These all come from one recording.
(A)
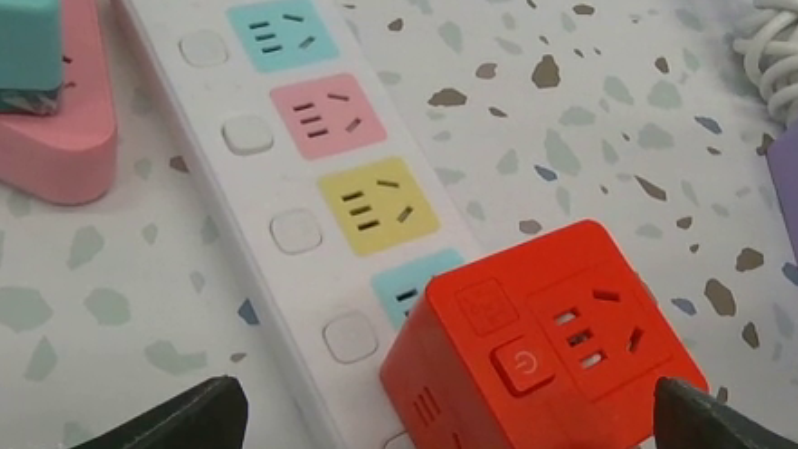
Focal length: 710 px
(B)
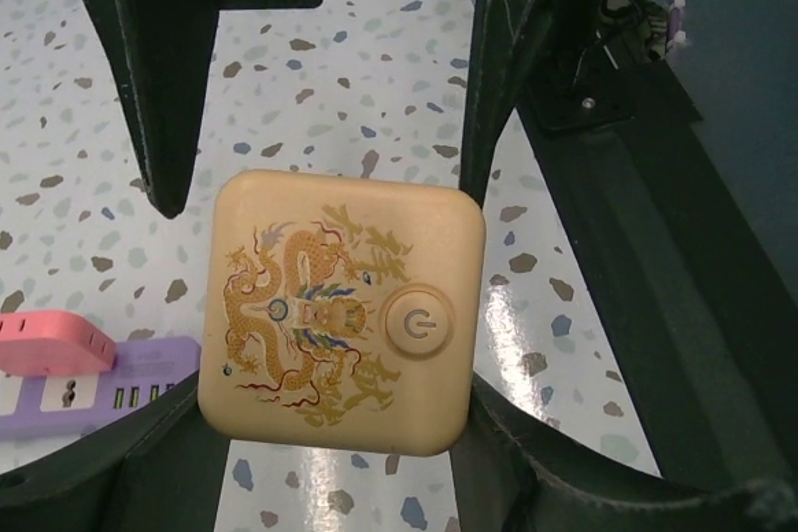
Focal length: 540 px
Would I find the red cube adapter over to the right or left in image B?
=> left
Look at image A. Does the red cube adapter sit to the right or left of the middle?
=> right
